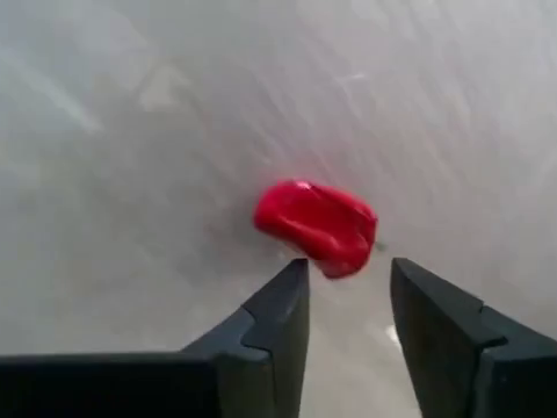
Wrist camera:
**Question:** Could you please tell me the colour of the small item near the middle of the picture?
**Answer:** Bright red.

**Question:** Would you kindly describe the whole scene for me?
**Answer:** A small, glossy red object lies on a pale grey surface with some light streaks and reflections. Two black gripper fingers reach in from the bottom of the view, one on each side. The image is slightly blurry, and nothing else stands out on the surface.

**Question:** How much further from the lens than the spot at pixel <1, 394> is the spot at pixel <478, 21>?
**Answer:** About 87 millimetres.

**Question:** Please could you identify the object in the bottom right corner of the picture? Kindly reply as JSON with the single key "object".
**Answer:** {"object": "gripper finger"}

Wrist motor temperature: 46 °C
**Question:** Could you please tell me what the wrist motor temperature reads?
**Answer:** 46 °C

